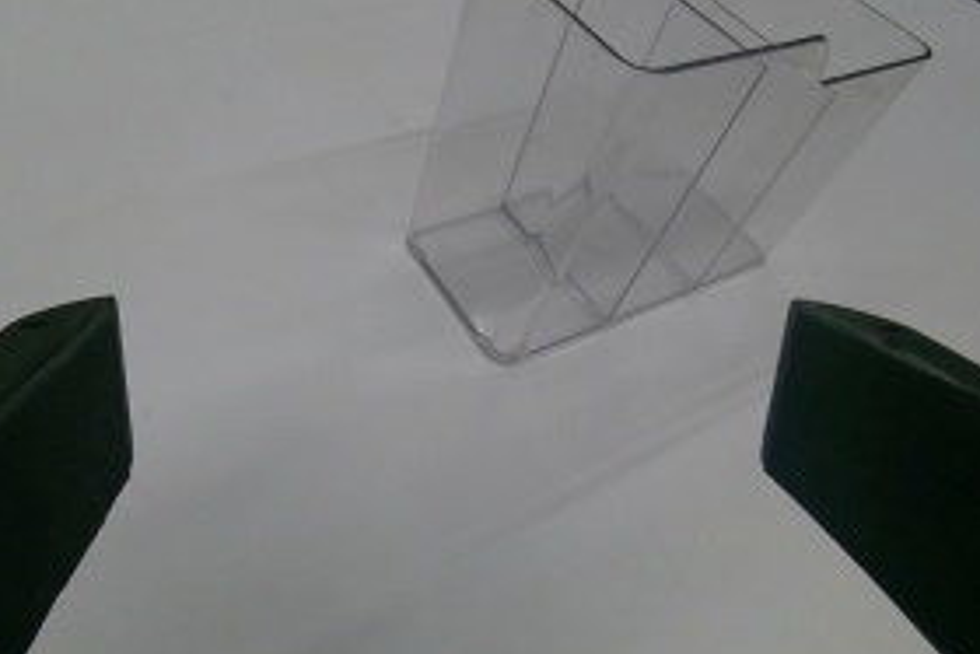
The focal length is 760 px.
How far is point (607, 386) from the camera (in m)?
0.229
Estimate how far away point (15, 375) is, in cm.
7.6
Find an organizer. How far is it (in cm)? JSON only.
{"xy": [680, 75], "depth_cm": 15.3}
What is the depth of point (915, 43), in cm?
21.3
